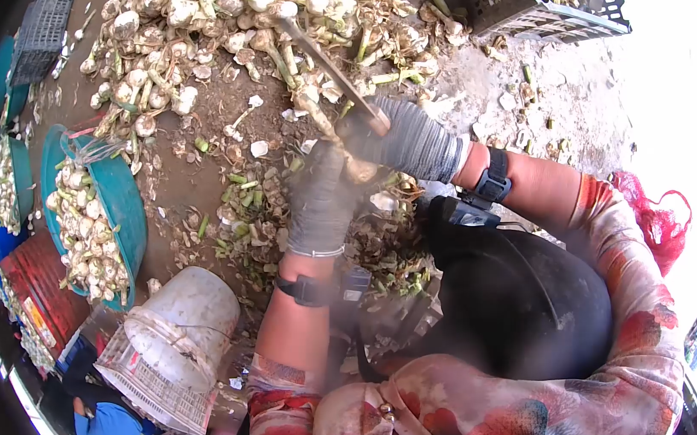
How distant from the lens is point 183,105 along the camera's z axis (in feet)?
1.343

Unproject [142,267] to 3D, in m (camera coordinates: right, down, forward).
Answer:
(-0.653, 0.163, 0.630)

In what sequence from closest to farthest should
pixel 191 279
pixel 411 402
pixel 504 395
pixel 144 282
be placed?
pixel 504 395, pixel 411 402, pixel 191 279, pixel 144 282

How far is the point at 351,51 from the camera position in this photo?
0.408 metres

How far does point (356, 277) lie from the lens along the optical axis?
29.2 centimetres

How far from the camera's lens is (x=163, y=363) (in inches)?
19.61

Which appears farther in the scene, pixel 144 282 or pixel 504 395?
pixel 144 282

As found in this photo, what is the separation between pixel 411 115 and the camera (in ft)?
0.810

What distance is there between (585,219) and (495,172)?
0.393 feet

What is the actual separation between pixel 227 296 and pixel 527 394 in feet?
2.219

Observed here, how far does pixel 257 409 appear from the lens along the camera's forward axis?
0.789 ft

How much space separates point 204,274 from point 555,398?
28.18 inches

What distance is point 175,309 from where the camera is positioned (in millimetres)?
455

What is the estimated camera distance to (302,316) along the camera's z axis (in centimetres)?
29.3

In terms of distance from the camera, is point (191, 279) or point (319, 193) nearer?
point (319, 193)

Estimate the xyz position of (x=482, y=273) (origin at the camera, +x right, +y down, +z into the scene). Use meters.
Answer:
(0.117, 0.050, 0.206)

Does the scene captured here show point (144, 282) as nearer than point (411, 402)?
No

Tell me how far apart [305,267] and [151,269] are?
0.675 metres

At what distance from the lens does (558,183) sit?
209 millimetres

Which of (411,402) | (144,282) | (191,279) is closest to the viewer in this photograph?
(411,402)

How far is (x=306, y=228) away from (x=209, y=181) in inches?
14.43

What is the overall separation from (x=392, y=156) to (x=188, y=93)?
433mm

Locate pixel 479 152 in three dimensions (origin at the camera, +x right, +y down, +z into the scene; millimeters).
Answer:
(135, -67, 242)
